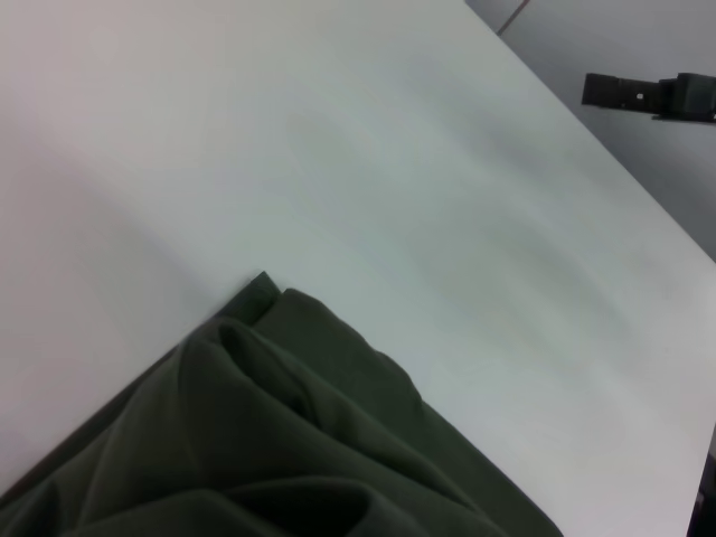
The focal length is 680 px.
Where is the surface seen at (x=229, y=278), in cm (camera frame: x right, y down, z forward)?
(-7.2, 0.3, 40.9)

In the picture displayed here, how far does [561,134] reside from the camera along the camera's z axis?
69.6cm

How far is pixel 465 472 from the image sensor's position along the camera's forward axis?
423 mm

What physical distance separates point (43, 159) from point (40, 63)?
0.244 feet

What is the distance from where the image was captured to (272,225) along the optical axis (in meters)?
0.446

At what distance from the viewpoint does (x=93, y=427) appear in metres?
0.327

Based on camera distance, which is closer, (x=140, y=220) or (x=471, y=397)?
(x=140, y=220)

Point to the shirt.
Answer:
(281,449)

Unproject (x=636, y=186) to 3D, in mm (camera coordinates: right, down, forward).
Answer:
(300, -91, 722)

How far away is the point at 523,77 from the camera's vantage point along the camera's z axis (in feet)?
2.350

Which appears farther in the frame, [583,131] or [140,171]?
[583,131]

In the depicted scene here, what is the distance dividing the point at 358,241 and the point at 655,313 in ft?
1.013

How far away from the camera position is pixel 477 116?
2.088 ft

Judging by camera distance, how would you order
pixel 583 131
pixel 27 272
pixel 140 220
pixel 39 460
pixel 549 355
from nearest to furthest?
pixel 39 460, pixel 27 272, pixel 140 220, pixel 549 355, pixel 583 131

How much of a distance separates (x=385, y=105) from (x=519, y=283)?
18.5 centimetres

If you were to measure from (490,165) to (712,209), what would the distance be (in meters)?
0.315

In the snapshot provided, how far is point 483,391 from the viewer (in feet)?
1.522

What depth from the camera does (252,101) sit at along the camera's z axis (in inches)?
19.56
